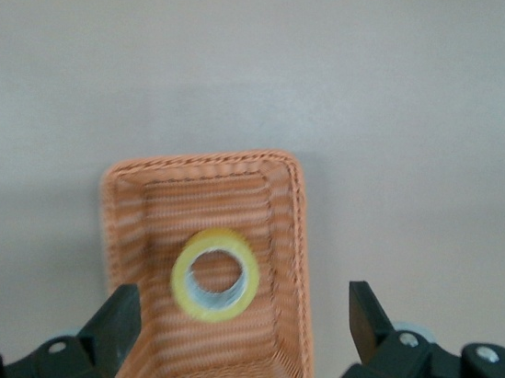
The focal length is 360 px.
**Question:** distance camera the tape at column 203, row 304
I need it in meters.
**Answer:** roughly 0.467 meters

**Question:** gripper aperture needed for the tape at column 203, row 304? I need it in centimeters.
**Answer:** roughly 11.4 centimeters

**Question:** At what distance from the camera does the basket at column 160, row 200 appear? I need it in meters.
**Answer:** roughly 0.481 meters

